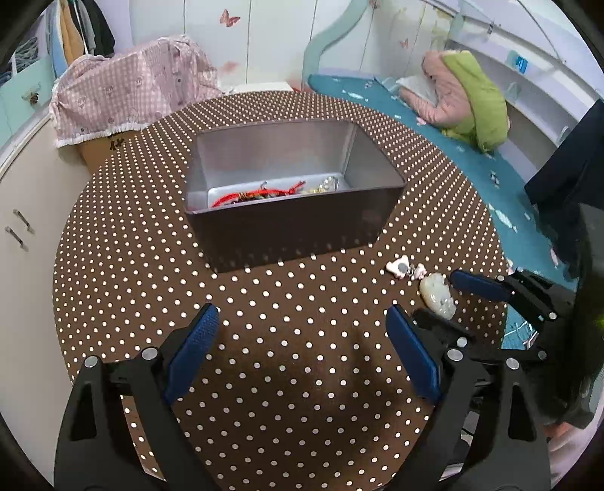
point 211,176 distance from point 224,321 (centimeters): 13.2
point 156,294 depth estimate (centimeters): 15.3
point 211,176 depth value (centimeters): 20.0
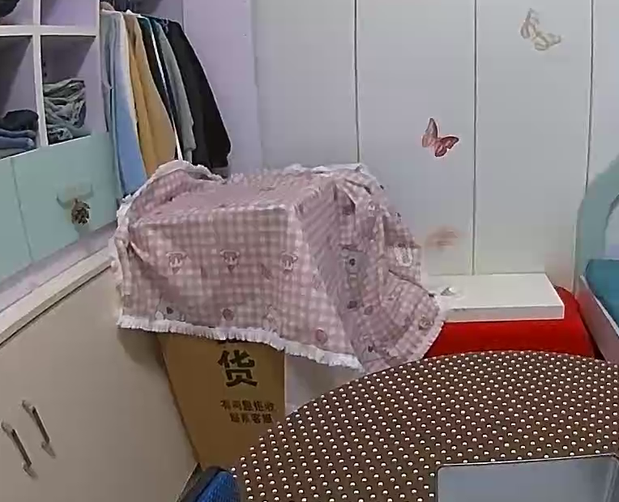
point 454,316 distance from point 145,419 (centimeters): 95.8
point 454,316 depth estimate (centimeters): 147.6
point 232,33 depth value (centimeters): 161.5
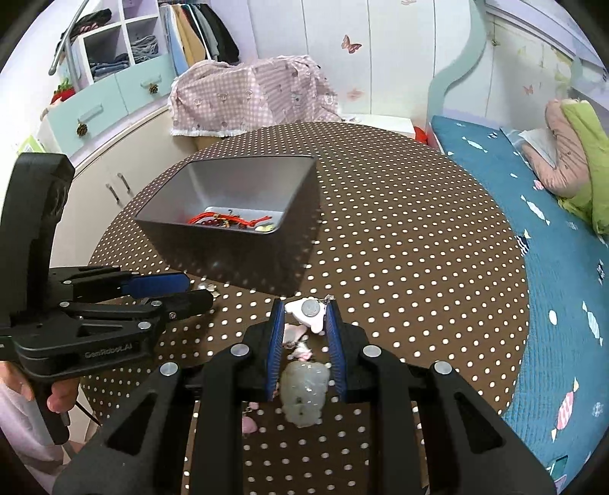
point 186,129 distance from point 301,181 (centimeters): 111.2
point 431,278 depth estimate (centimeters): 17.0
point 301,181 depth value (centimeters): 15.9
